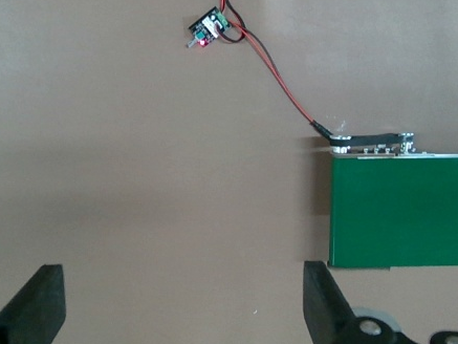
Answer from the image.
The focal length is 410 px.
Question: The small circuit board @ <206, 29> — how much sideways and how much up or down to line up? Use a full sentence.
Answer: In the plane normal to the approach direction, the tool must move to align with the small circuit board @ <206, 29> by 0.2 cm to the right and 15.0 cm up.

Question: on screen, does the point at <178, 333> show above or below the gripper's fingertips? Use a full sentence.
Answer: In the picture, the point at <178, 333> is below the gripper's fingertips.

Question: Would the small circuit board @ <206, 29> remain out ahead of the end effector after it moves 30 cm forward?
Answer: Yes

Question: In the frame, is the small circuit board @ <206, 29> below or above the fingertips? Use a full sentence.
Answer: In the frame, the small circuit board @ <206, 29> is above the fingertips.

